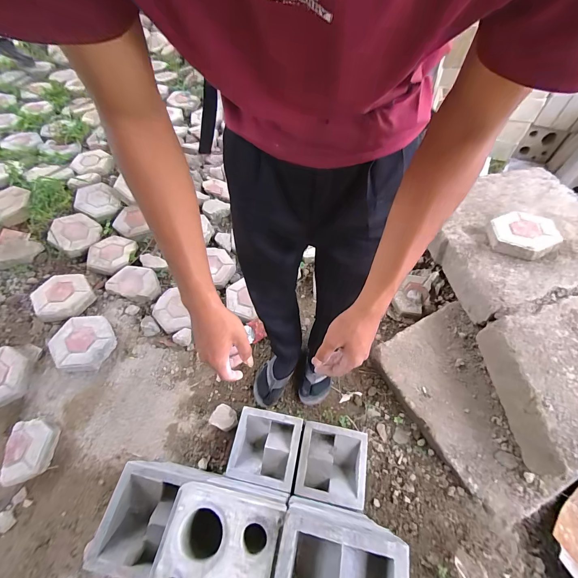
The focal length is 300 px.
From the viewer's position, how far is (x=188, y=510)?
53.0cm

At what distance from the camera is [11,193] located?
4.618 feet

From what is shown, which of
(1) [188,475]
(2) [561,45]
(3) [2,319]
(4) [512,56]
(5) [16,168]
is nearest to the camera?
(2) [561,45]

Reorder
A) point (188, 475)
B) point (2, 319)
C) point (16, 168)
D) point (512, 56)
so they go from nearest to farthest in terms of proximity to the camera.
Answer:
point (512, 56), point (188, 475), point (2, 319), point (16, 168)

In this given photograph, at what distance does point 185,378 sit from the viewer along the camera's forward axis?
1113mm

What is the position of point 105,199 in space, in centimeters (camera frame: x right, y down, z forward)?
(-92.5, -45.2, 150.1)

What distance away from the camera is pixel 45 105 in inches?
77.50

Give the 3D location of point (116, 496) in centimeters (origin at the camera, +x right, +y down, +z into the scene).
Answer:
(-39.5, 47.5, 67.9)

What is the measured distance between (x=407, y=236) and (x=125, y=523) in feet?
2.851

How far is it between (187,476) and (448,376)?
33.91 inches

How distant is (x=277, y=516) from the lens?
51.9 centimetres

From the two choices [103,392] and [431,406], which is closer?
[431,406]

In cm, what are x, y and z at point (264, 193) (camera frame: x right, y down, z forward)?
(-4.5, -17.0, 53.2)

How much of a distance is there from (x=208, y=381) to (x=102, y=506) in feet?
1.542

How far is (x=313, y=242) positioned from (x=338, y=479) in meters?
0.725

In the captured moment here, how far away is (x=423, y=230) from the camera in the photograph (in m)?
0.364

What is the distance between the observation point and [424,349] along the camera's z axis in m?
1.064

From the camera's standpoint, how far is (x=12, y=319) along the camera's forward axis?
1.169m

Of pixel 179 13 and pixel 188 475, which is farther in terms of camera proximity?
pixel 188 475

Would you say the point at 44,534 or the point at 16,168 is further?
the point at 16,168

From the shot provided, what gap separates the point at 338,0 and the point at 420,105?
30.2cm

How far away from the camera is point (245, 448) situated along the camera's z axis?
938 mm

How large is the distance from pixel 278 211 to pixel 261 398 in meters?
0.733
